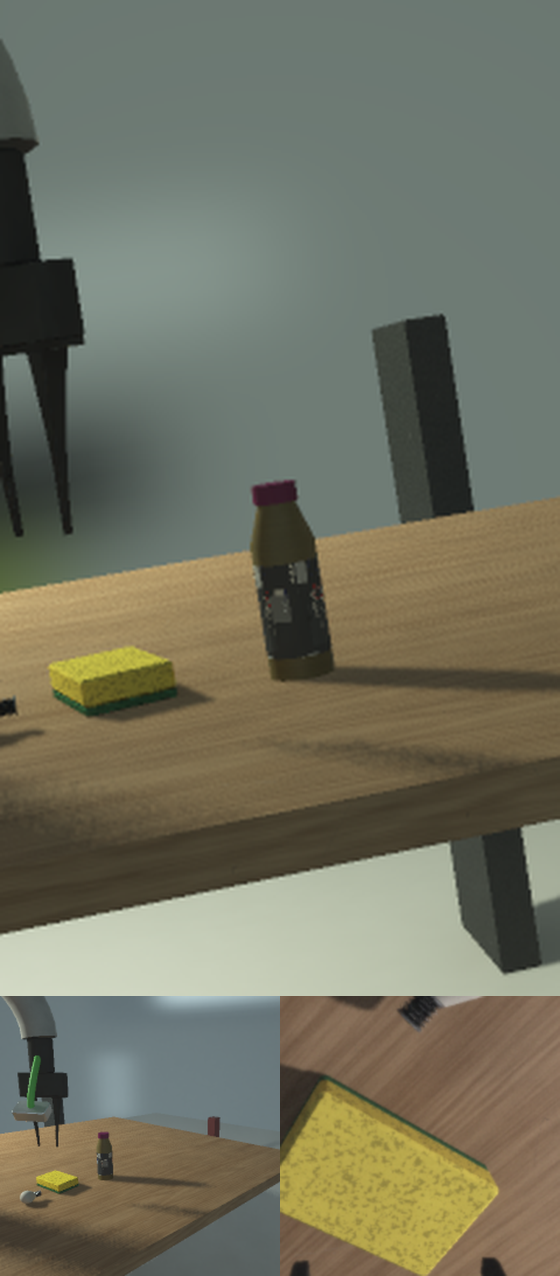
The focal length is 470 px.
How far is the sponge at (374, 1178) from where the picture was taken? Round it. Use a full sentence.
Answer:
The camera's distance to the sponge at (374, 1178) comes out to 8 inches.
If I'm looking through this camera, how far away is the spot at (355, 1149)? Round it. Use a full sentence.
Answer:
In camera coordinates, the spot at (355, 1149) has a depth of 8 inches.
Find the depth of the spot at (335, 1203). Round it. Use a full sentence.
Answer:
In camera coordinates, the spot at (335, 1203) has a depth of 8 inches.
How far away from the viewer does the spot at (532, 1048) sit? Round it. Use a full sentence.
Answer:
The depth of the spot at (532, 1048) is 9 inches.
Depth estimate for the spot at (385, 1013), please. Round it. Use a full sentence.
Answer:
Seen from the camera, the spot at (385, 1013) lies at a depth of 8 inches.
